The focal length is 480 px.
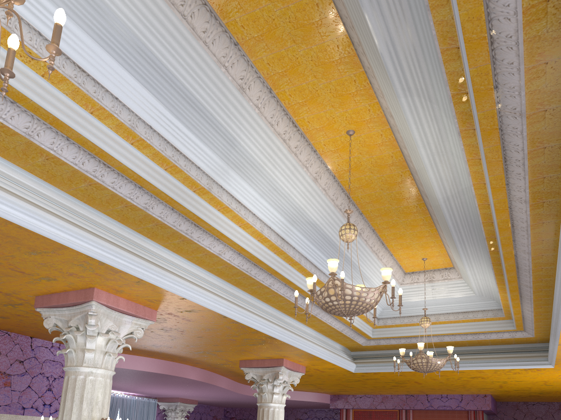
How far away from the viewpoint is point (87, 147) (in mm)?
4238

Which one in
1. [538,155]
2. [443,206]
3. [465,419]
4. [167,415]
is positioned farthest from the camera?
[167,415]

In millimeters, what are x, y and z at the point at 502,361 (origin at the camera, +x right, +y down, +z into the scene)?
(4420, 2931, 9134)

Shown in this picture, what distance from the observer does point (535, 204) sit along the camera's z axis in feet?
14.8

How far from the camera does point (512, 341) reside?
9.29 meters

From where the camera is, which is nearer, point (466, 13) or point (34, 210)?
point (466, 13)

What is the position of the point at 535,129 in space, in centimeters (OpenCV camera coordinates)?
(176, -53, 359)

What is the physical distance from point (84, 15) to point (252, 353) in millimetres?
6517

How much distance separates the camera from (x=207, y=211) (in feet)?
17.7

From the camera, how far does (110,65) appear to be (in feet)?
13.6

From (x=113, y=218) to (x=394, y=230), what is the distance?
437 centimetres

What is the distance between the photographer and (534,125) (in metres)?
3.56

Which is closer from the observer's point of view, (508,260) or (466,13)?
(466,13)

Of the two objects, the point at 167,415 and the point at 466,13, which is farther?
the point at 167,415

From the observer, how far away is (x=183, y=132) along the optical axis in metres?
4.83

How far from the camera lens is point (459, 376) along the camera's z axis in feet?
33.8

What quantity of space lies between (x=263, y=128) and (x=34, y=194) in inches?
88.2

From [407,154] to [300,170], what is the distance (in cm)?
120

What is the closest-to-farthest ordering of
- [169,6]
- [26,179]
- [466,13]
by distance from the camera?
[466,13]
[169,6]
[26,179]

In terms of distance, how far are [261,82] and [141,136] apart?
129 centimetres

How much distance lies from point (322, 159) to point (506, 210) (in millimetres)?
2210

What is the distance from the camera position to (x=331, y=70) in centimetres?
489

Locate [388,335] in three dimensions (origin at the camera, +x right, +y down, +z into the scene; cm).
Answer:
(230, 259, 991)
